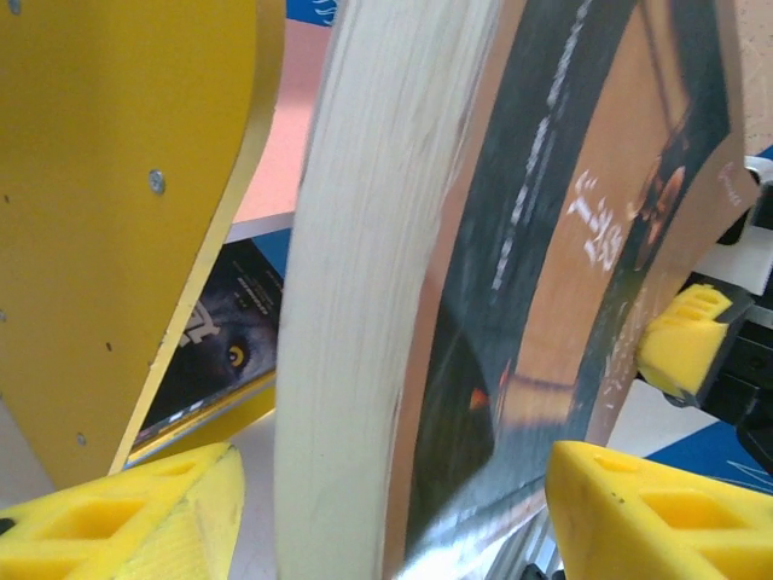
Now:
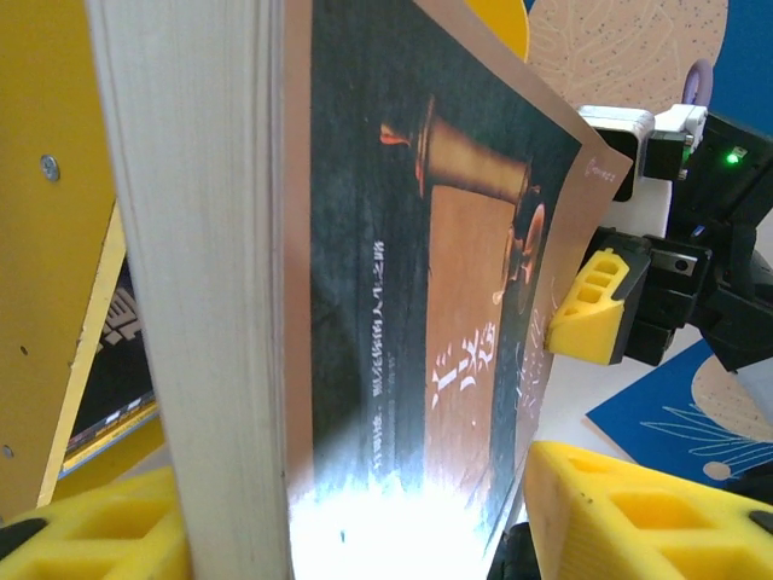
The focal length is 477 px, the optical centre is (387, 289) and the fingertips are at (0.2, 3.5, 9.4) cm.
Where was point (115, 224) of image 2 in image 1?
[210, 237]
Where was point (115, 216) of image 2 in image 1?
[212, 230]
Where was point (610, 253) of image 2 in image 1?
[710, 288]
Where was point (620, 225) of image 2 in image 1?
[718, 272]
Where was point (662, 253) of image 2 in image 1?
[759, 308]
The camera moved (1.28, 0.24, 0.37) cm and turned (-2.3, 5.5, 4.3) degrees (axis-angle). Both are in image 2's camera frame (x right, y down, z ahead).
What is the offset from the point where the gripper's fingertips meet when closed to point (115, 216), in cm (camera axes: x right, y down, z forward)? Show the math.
In image 1: (212, 230)
Lens distortion: small
Without the rotation = (212, 230) rotated by (2.3, -5.5, -4.3) degrees = (152, 223)
Disparity in x = 152 - 115 = 37 px
Pixels from centre = 152 - 387 = -235 px
Depth = (focal length * move right - pixels from centre * move ahead) / disparity = (477 * 1.28 - (-235) * 0.37) / 37 = (610.56 - (-86.95)) / 37 = 697.51 / 37 = 18.9 cm
Right of the camera = (x - centre x) * depth / focal length = (115 - 387) * 18.9 / 477 = -10.8 cm
Down from the camera = (y - centre y) * depth / focal length = (216 - 289) * 18.9 / 477 = -2.9 cm
From the fingertips = (right, down, depth) - fingertips = (-10.8, -2.9, 18.9) - (0.2, 3.5, 9.4) = (-11.0, -6.4, 9.5) cm
Between the fingers? no
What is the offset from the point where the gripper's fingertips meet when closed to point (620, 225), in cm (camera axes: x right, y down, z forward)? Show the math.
In image 1: (718, 272)
Lens distortion: too large to triangulate
Depth ~ 26.3 cm
Right of the camera ~ 13.0 cm
Down from the camera ~ -3.6 cm
From the fingertips = (right, down, depth) - fingertips = (13.0, -3.6, 26.3) - (0.2, 3.5, 9.4) = (12.8, -7.1, 16.9) cm
Between the fingers? no
